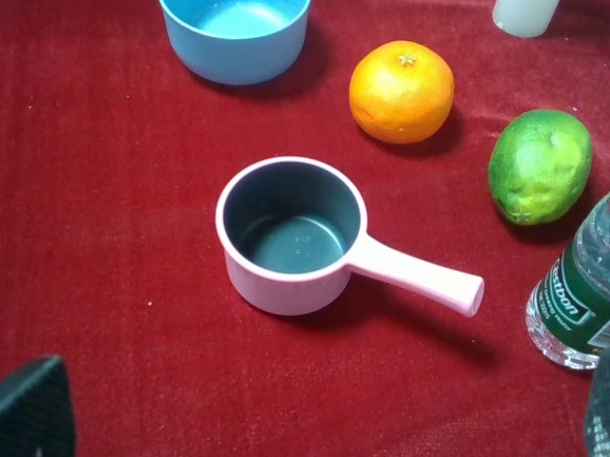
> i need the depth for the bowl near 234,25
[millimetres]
about 545mm
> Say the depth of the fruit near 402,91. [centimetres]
about 44.7cm
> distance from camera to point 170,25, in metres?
about 0.476m
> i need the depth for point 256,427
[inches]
about 14.3in
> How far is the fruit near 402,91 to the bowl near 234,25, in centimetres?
about 17.7cm
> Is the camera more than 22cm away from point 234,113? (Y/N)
Y
